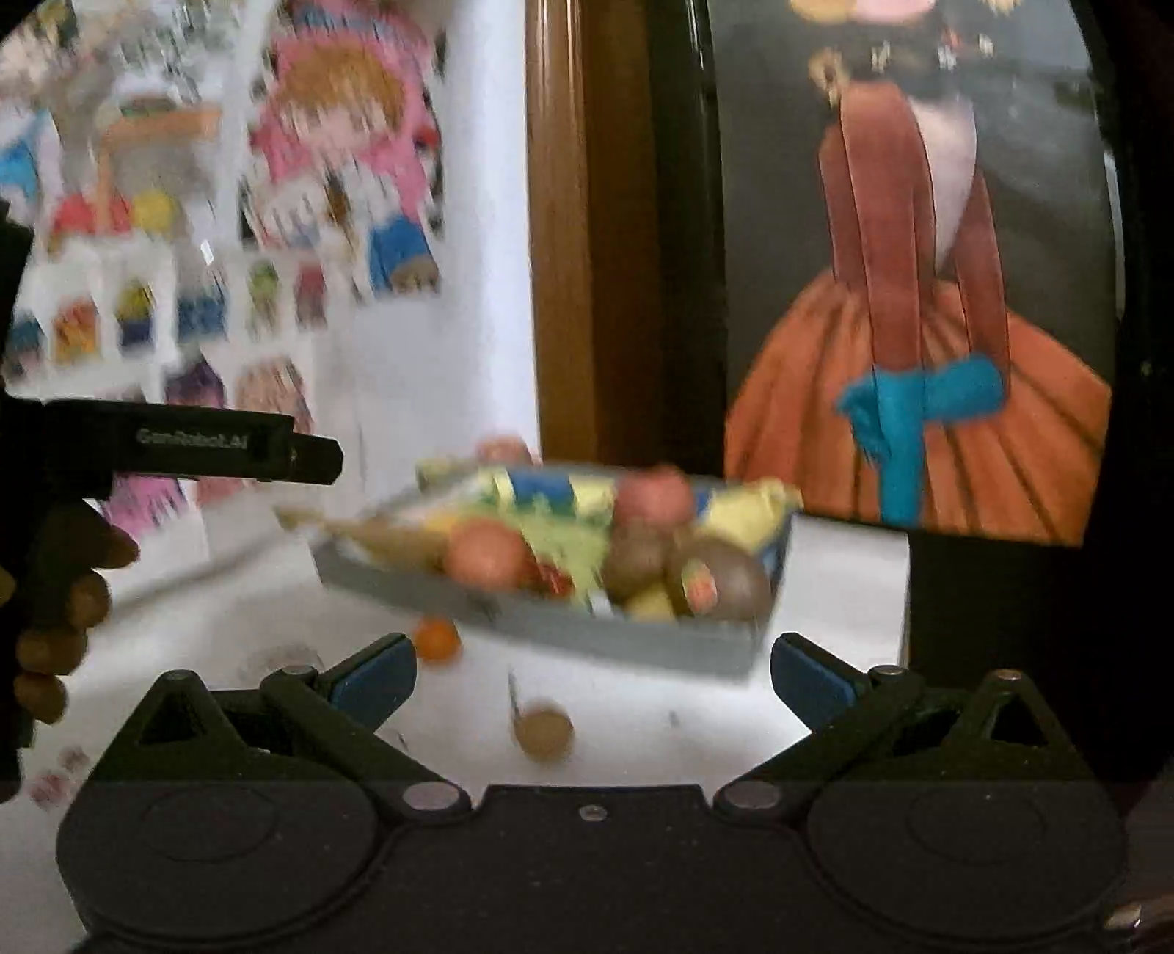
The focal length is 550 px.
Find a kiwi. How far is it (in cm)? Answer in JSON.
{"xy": [715, 581], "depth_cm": 28.0}
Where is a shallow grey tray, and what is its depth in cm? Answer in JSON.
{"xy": [687, 643], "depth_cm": 28.9}
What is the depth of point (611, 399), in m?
0.68
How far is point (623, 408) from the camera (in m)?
0.70
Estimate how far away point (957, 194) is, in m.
0.53
